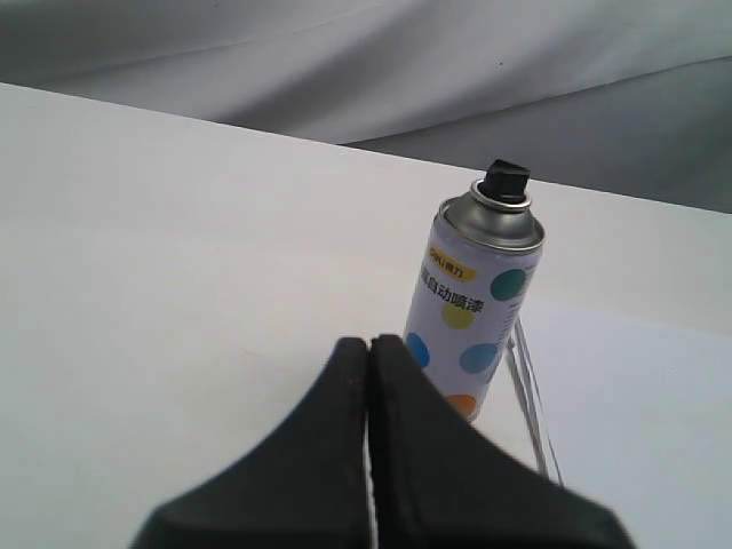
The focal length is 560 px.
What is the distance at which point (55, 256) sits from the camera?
0.431 metres

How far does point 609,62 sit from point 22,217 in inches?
31.86

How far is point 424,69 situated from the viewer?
0.858m

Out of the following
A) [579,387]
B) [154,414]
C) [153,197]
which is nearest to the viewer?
[154,414]

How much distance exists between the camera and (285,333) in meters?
0.398

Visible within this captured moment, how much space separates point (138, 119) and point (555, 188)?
1.635 feet

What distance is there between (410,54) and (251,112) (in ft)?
0.856

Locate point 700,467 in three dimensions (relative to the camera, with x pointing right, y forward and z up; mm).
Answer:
(212, 357, -137)

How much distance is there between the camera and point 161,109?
0.878m

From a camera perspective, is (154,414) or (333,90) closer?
(154,414)

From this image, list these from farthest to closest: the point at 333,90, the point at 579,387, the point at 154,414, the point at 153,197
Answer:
the point at 333,90, the point at 153,197, the point at 579,387, the point at 154,414

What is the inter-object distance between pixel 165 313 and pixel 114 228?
0.389 ft

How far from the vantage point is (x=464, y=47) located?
843mm

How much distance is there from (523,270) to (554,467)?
0.437 feet

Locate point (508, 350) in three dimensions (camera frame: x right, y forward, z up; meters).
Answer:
(0.108, 0.422, -0.076)

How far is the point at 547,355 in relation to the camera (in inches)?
16.68

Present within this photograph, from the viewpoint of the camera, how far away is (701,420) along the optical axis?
15.44 inches

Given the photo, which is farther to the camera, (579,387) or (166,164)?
(166,164)

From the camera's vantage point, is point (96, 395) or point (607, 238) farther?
point (607, 238)

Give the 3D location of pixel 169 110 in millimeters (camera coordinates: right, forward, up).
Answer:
(-301, 878, 215)

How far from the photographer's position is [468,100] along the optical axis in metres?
0.887

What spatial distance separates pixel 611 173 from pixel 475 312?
77.5 cm

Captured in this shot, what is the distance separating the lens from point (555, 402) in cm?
38.4
